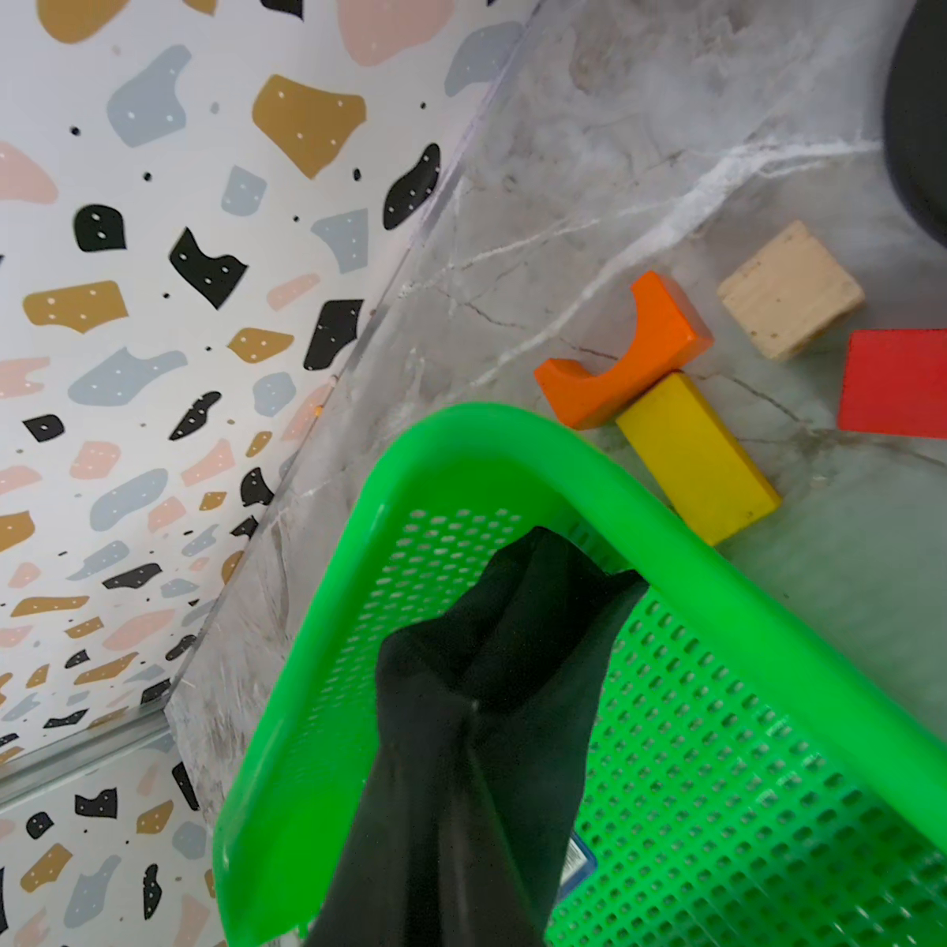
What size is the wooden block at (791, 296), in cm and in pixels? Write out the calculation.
Real span ≈ 3.0 cm
Endpoints: (757, 253), (820, 332)
Apparent span = sqrt((820 - 757)^2 + (332 - 253)^2) = 101 px
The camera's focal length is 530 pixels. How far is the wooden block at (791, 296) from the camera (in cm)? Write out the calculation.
Depth = focal length * real span / apparent span = 530 * 3.0 / 101 = 15.7 cm
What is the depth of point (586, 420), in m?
0.220
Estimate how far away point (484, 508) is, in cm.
22.7
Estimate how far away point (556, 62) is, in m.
0.240
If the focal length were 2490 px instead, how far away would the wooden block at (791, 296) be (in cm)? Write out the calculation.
Depth = focal length * real span / apparent span = 2490 * 3.0 / 101 = 74.0 cm
